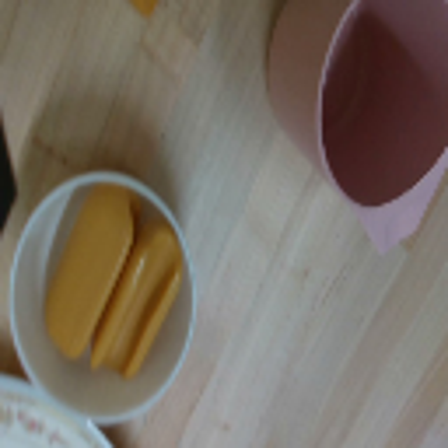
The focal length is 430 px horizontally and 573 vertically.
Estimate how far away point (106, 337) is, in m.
0.276
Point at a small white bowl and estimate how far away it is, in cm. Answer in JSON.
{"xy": [103, 397], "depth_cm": 28.2}
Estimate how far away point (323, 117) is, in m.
0.299
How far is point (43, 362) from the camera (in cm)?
27.1
